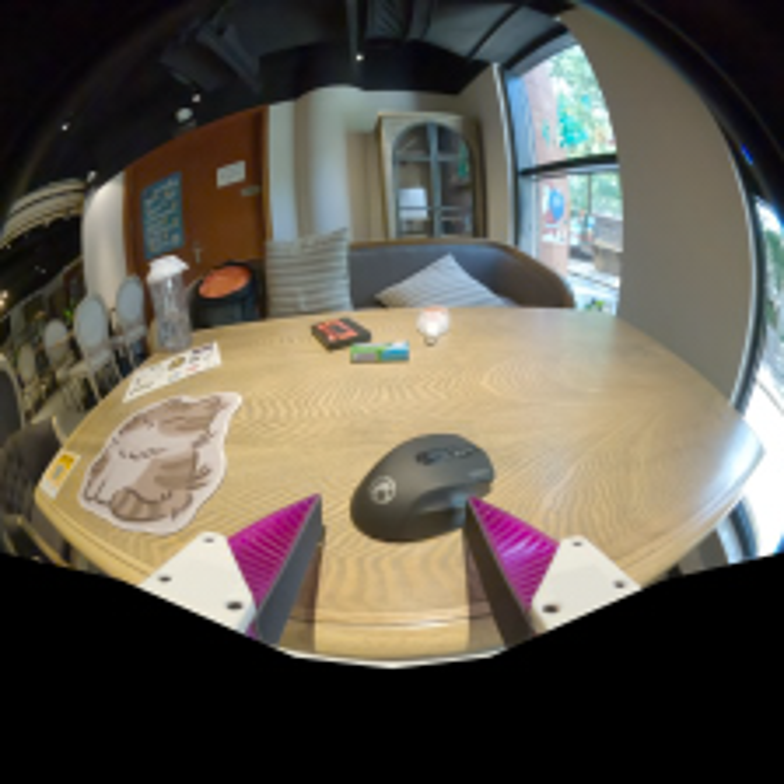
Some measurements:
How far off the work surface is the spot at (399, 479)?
Approximately 3.5 cm
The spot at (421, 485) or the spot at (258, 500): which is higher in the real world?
The spot at (421, 485)
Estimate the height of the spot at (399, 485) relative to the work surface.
Approximately 3.4 cm
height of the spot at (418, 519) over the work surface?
Approximately 1.9 cm
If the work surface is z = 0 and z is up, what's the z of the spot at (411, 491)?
Approximately 3.3 cm
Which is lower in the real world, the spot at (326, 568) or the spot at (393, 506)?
The spot at (326, 568)
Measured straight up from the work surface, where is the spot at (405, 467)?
Approximately 3.7 cm
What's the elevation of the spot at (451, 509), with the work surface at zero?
Approximately 1.9 cm
